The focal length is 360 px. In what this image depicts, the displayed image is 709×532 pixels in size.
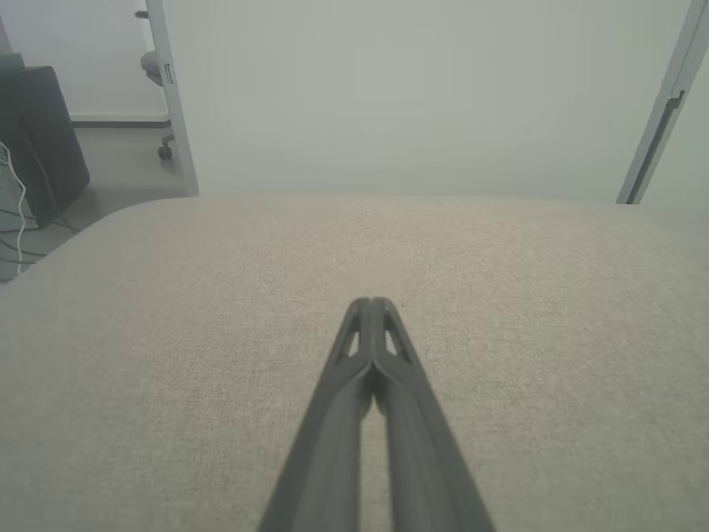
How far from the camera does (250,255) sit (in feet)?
1.136

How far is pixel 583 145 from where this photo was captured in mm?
748

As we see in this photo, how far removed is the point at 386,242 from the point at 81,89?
2.948m

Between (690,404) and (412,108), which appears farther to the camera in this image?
(412,108)

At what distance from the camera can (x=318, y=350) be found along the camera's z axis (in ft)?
0.792

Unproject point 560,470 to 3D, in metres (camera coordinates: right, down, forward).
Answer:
(0.108, 0.107, 0.176)

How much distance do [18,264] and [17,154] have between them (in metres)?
0.325

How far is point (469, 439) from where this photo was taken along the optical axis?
0.624ft

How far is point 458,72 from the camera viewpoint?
2.265 ft

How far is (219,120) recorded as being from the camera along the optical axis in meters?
0.755

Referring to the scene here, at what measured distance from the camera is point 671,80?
67.5cm

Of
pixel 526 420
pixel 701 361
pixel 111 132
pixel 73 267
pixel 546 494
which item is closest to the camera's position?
pixel 546 494

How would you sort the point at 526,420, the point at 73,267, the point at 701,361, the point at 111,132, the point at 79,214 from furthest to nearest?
the point at 111,132 > the point at 79,214 > the point at 73,267 > the point at 701,361 > the point at 526,420

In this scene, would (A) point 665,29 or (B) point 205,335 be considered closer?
(B) point 205,335

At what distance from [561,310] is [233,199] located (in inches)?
15.57

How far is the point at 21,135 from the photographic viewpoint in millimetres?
1125

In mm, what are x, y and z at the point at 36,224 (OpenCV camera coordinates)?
(-1055, -136, 1236)

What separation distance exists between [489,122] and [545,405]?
2.193ft

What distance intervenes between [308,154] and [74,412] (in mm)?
660

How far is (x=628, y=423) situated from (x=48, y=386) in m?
0.352

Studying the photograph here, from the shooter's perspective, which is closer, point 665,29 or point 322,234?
point 322,234

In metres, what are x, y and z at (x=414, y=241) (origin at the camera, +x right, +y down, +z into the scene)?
(0.061, -0.025, 0.368)

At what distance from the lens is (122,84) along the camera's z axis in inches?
95.66
